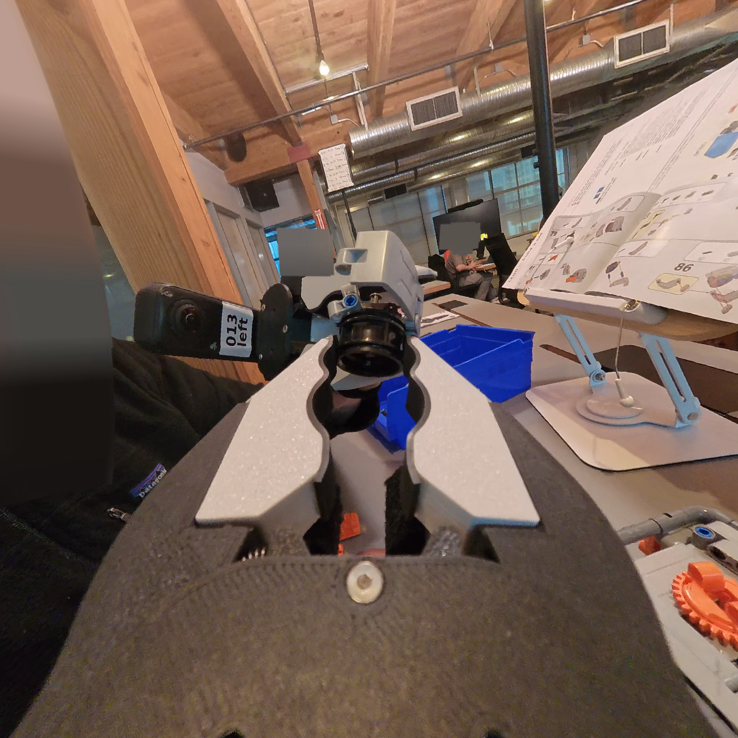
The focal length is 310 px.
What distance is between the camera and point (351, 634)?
0.044 metres

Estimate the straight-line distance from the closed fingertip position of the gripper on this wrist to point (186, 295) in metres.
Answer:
0.131

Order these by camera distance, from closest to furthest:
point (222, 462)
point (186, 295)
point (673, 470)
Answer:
point (222, 462) → point (186, 295) → point (673, 470)

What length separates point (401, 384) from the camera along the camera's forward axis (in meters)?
0.644

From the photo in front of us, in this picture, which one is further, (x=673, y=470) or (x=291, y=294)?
(x=673, y=470)

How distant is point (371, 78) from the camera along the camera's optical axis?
3.838 metres

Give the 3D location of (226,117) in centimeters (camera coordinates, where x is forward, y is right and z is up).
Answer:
(400.3, -183.6, 325.8)

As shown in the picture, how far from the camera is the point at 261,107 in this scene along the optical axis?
399.9 centimetres

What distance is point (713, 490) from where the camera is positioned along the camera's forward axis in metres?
0.285

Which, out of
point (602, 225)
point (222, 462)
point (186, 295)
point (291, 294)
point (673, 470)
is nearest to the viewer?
point (222, 462)

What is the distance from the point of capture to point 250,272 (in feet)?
16.262

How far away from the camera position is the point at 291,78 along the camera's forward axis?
374.8 centimetres

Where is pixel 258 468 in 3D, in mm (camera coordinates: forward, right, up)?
(72, -26, -23)

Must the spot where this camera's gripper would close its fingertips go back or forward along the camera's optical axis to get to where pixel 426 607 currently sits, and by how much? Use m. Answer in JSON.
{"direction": "back", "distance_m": 0.106}

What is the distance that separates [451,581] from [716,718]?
12.9 cm

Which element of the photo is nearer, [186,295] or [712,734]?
[712,734]

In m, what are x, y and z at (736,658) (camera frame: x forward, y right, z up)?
(0.112, 0.133, -0.105)

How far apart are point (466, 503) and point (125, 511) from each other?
0.364 metres

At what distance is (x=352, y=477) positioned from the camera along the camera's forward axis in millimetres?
451

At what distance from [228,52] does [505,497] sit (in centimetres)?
458.8

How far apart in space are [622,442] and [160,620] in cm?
46.4

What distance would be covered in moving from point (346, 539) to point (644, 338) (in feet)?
1.250

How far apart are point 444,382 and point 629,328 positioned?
314mm

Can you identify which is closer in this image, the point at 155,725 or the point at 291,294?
the point at 155,725

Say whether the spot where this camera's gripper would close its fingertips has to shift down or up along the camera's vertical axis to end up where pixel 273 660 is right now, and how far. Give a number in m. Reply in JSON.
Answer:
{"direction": "down", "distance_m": 0.054}

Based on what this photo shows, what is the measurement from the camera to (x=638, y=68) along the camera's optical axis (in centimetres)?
408.7

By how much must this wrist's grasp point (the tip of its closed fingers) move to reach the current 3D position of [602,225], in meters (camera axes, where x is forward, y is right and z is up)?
(0.226, 0.285, 0.160)
